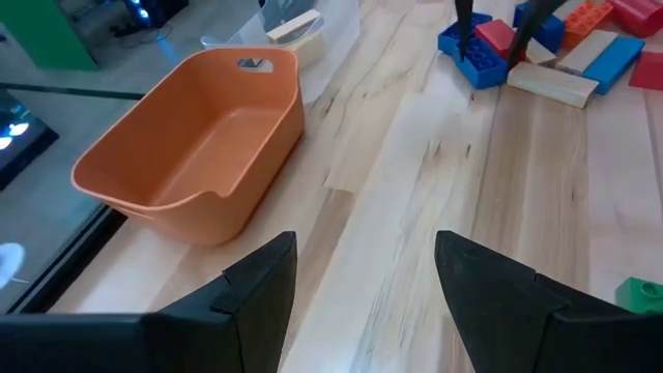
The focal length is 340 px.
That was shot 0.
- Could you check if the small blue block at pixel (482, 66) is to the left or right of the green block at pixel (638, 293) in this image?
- left
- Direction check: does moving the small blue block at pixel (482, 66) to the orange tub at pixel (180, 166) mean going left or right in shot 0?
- left
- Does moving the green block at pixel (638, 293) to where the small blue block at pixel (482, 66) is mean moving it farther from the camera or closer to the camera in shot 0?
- farther
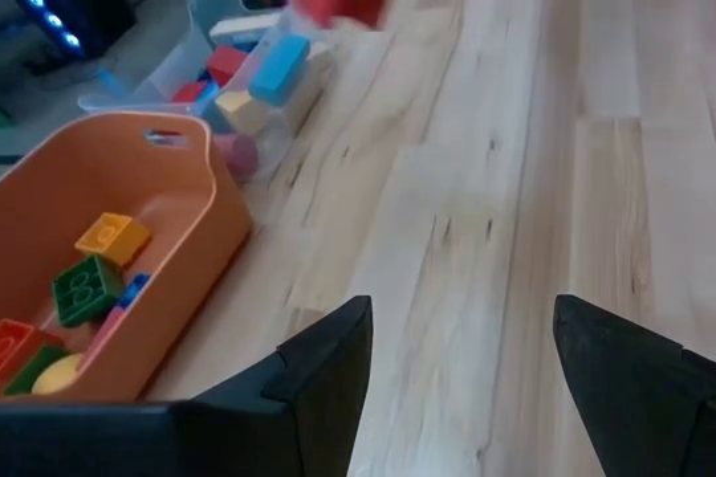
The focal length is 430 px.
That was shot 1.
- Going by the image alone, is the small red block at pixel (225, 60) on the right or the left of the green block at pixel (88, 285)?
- right
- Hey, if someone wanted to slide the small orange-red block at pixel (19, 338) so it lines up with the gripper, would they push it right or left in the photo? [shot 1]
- right
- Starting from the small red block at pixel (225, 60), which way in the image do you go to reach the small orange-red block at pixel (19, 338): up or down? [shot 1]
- down
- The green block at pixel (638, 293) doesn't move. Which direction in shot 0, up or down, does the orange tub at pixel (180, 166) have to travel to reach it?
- down
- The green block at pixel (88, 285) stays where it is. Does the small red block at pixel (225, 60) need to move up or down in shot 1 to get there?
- down
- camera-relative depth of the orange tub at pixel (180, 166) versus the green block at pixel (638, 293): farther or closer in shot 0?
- farther
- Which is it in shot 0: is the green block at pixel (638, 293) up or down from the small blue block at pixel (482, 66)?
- down
